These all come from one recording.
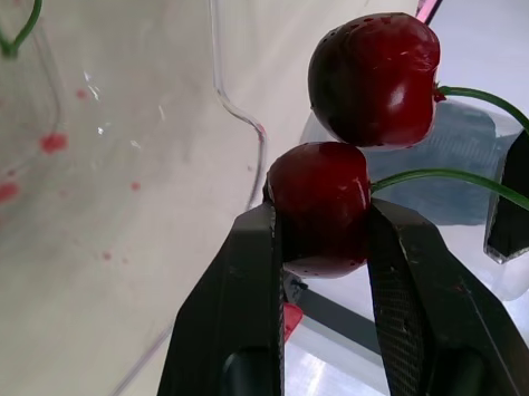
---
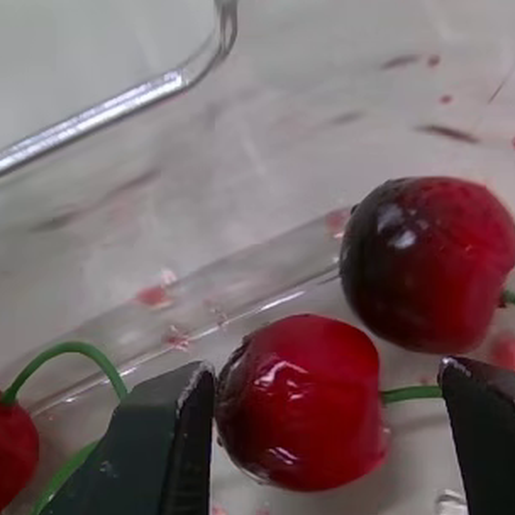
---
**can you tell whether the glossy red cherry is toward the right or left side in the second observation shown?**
right

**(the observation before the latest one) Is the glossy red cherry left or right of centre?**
right

